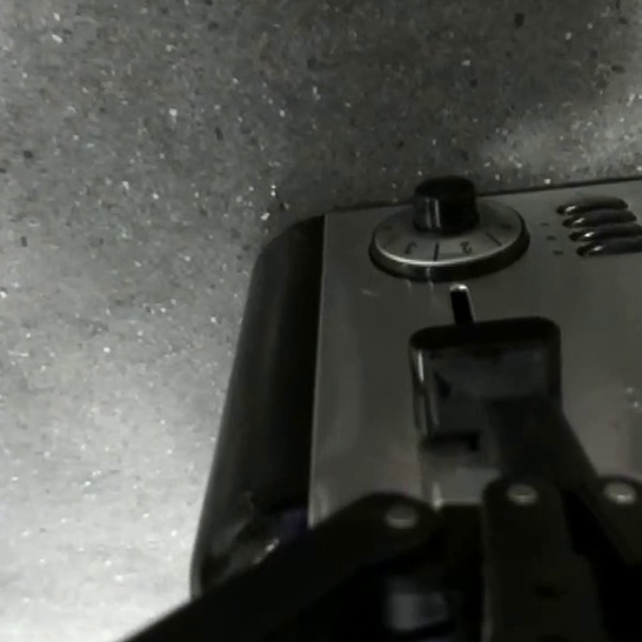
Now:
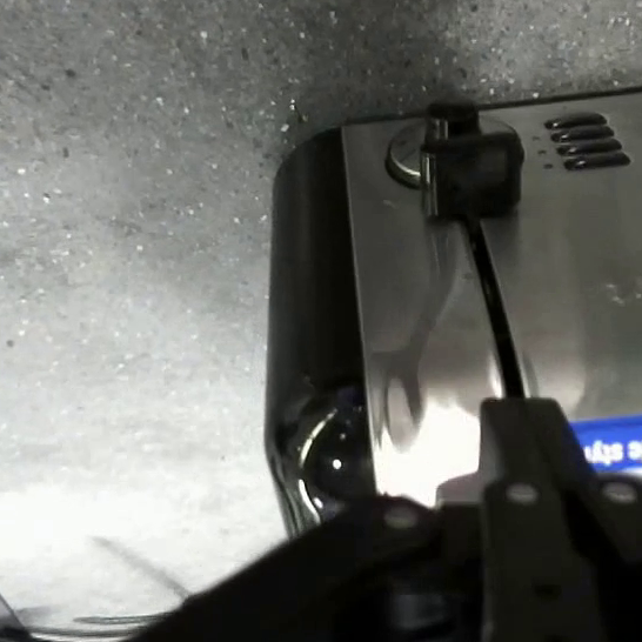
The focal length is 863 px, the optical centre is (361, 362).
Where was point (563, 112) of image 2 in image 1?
[578, 196]
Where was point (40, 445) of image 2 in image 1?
[0, 572]
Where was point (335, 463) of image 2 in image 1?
hidden
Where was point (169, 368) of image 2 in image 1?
[142, 487]
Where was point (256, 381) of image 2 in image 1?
hidden
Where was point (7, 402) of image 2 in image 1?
out of view
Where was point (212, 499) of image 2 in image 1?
hidden
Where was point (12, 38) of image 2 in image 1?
out of view
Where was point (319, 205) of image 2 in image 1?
[287, 294]
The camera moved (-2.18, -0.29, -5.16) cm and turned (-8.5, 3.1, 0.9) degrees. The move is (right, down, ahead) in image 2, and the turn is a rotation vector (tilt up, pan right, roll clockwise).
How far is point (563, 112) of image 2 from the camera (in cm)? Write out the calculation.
Match in image 1: (578, 196)
Lens distortion: small
With the camera's turn undone = (578, 196) rotated by (8.5, -3.1, -0.9) degrees = (533, 58)
Disparity in y = 58 - 112 = -54 px
Pixels from centre = 58 - 362 = -304 px
Depth = (focal length · move down - pixels from centre · move ahead) / disparity = (863 · (-0.29) - (-304) · (-5.16)) / (-54) = (-250.27 - 1568.64) / (-54) = -1818.91 / (-54) = 33.7 cm
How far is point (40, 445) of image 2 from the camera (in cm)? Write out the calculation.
Match in image 1: (0, 572)
Lens distortion: small
With the camera's turn undone = (0, 572) rotated by (8.5, -3.1, -0.9) degrees = (-44, 449)
Disparity in x = -44 - 40 = -84 px
Pixels from centre = -44 - 361 = -405 px
Depth = (focal length · move right - pixels from centre · move ahead) / disparity = (863 · (-2.18) - (-405) · (-5.16)) / (-84) = (-1881.34 - 2089.8) / (-84) = -3971.14 / (-84) = 47.3 cm
